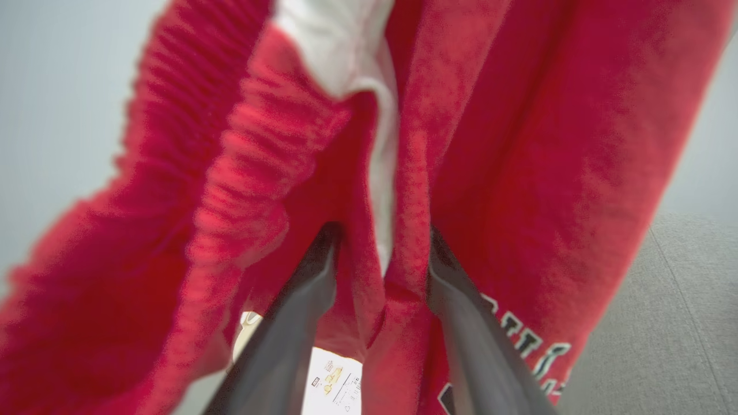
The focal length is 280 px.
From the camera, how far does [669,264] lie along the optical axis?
0.30 m

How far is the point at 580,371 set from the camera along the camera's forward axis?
32.0 centimetres

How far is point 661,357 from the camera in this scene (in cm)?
24.0

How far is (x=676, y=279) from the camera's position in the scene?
0.927 ft

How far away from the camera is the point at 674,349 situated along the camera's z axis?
9.30 inches

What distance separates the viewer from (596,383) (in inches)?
11.30
